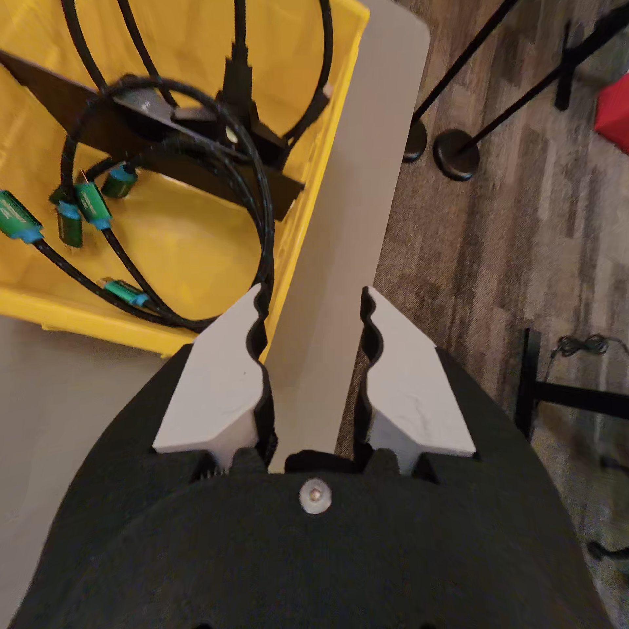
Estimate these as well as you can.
The camera sees the surface at (576, 311) at a depth of 1366 mm.
Between the surface at (576, 311) and the surface at (112, 26), the distance is 1921 mm.
Depth comparison of the surface at (428, 488) and the surface at (112, 26): the farther is the surface at (112, 26).
The scene depth at the surface at (169, 35) is 245 mm.
The z-distance from the camera to the surface at (73, 118) is 195 mm.
